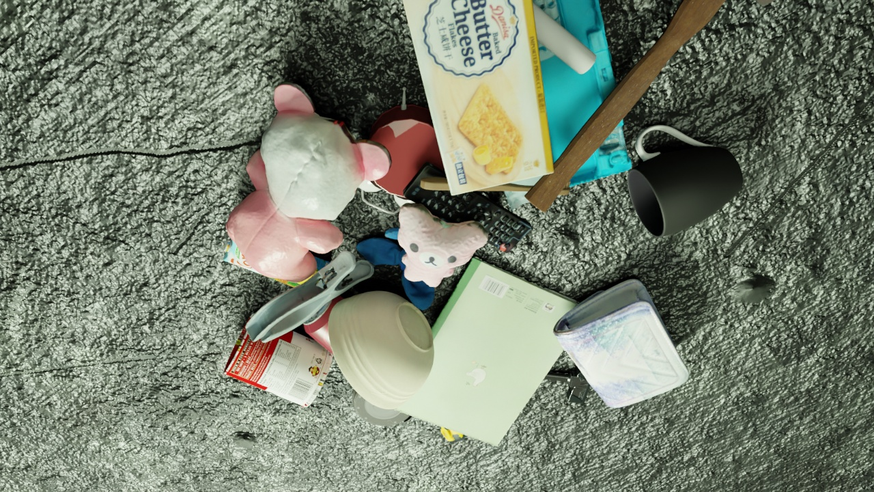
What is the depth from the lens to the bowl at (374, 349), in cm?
76.6
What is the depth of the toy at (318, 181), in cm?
67.6
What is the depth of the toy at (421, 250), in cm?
74.6
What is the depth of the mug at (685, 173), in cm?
68.9
